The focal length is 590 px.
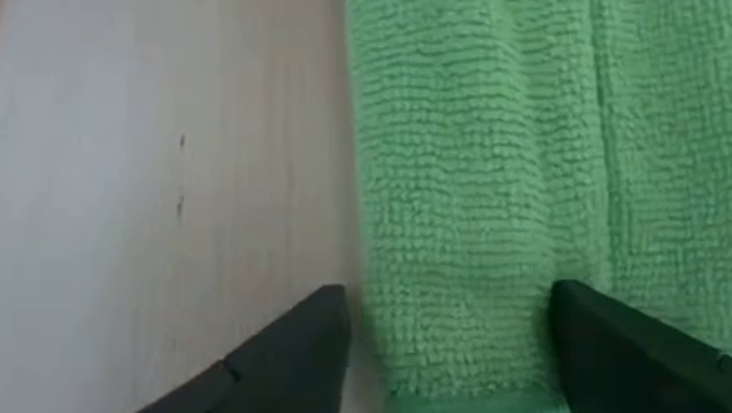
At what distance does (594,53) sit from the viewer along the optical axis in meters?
0.114

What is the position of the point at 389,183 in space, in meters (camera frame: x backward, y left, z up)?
(-0.102, -0.004, 0.004)

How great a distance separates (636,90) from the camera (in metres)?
0.112

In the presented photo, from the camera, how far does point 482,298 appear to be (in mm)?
99

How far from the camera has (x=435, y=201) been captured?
0.101m

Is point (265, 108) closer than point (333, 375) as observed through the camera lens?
No

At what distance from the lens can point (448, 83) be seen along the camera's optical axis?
4.17 inches

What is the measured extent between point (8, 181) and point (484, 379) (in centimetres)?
8.8

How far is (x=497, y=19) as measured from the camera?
10.9 centimetres

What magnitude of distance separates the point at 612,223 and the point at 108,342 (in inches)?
3.56

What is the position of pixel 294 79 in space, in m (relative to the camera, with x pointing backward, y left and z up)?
(-0.111, 0.013, 0.024)

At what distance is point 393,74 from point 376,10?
0.013m

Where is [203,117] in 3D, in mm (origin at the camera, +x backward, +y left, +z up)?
(-108, 29, 16)

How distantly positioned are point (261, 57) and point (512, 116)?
47mm

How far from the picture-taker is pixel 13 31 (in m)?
0.109

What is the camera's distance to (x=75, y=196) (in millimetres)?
104

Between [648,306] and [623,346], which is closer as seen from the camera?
[623,346]

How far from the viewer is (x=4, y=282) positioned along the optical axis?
0.101 metres

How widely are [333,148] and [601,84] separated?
0.054 meters

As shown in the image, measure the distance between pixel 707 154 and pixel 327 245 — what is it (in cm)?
7.3
